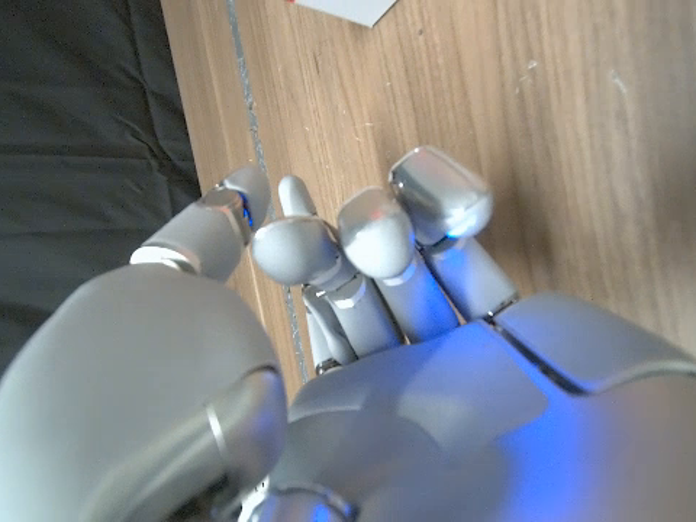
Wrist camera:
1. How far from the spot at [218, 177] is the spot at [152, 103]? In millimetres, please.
Looks like 202 mm.
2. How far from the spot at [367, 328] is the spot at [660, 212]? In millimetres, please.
Looks like 117 mm.
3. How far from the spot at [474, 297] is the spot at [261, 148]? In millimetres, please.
Looks like 328 mm.
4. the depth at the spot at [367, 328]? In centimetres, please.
Close to 9.9 cm.
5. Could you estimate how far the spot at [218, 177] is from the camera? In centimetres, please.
It's about 49.4 cm away.
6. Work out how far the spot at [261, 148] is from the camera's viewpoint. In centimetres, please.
It's roughly 36.3 cm from the lens.
